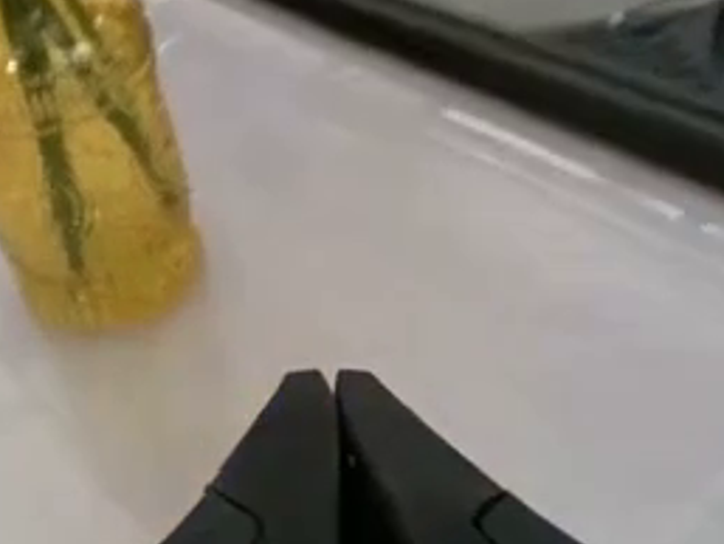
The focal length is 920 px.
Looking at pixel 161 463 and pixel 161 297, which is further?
pixel 161 297

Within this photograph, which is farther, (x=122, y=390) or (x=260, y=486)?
(x=122, y=390)

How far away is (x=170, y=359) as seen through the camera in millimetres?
276

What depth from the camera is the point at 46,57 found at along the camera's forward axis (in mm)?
231

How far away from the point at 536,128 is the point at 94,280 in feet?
0.58

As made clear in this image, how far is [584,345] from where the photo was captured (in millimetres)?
270

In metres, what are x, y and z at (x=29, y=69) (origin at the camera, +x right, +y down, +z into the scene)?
(-0.089, -0.054, 0.232)

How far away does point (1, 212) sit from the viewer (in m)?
0.26

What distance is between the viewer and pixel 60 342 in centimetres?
28.5

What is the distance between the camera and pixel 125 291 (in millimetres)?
282

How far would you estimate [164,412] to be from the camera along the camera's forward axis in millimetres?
259

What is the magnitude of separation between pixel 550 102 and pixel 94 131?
0.611 ft

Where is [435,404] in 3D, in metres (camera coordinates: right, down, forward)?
(0.019, 0.036, 0.256)

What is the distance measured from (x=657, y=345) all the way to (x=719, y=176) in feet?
0.27

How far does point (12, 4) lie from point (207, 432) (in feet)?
0.42

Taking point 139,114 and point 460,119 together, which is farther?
point 460,119

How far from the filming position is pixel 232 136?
36.9 cm
